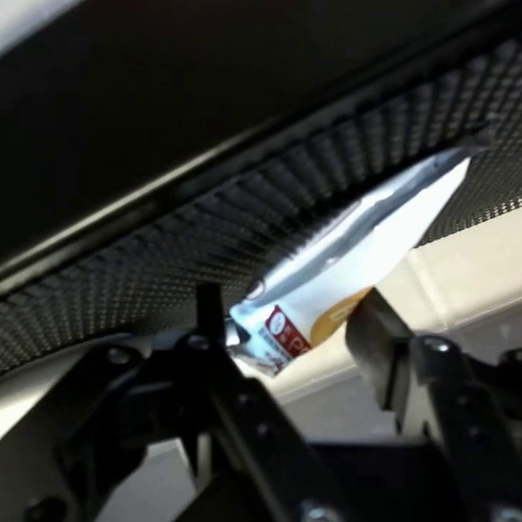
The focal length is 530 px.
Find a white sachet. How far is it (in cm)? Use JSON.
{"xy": [343, 262], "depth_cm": 14.3}
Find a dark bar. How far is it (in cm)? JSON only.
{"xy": [82, 109], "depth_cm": 10.9}
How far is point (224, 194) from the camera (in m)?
0.115
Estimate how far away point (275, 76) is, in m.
0.098
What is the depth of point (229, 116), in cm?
10.0
